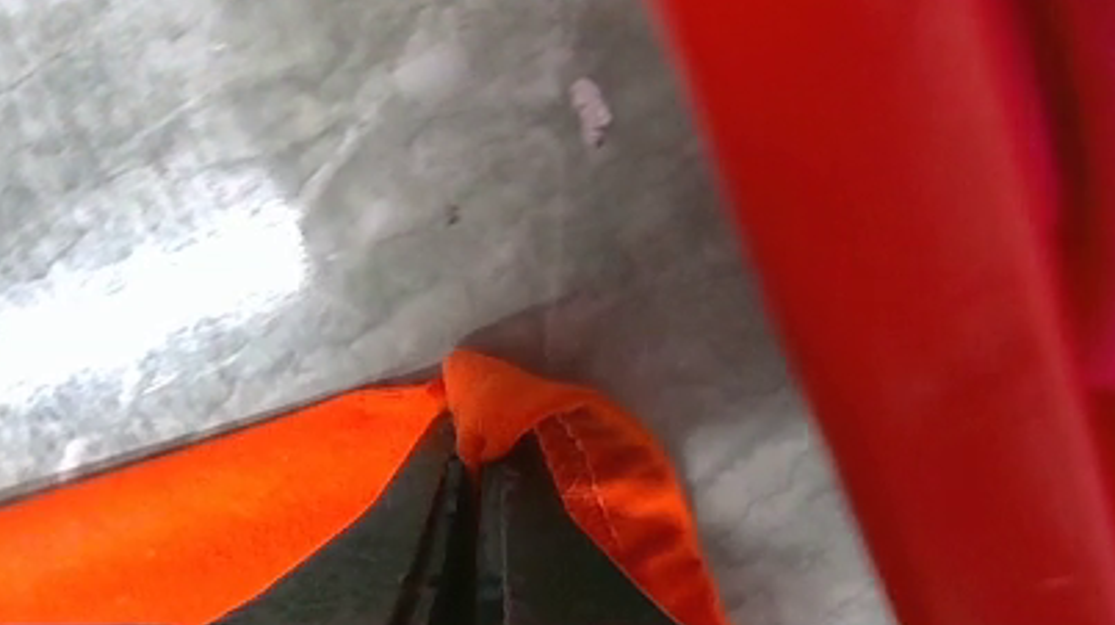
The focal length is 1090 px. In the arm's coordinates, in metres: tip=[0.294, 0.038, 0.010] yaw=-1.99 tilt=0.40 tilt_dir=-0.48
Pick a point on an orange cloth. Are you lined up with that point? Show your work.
Orange cloth: at (161, 540)
Going straight down, the gripper lands at: (481, 432)
Gap right in the picture ≈ -0.046 m
Gap up in the picture ≈ -0.014 m
Picture right, in the arm's axes = (cos(yaw), sin(yaw)) = (cos(-1.99), sin(-1.99)) = (-0.407, -0.913)
Picture up, in the arm's axes = (-sin(yaw), cos(yaw)) = (0.913, -0.407)
Move = gap right * picture right + gap up * picture up = -0.046 * (-0.407, -0.913) + (-0.014) * (0.913, -0.407) = (0.006, 0.048) m
Goal = tip + move = (0.294, 0.038) + (0.006, 0.048) = (0.300, 0.086) m
Distance to move = sqrt(0.006^2 + 0.048^2) = 0.048 m
Lined up (within 0.02 m)? 0.048 >= 0.02, so no
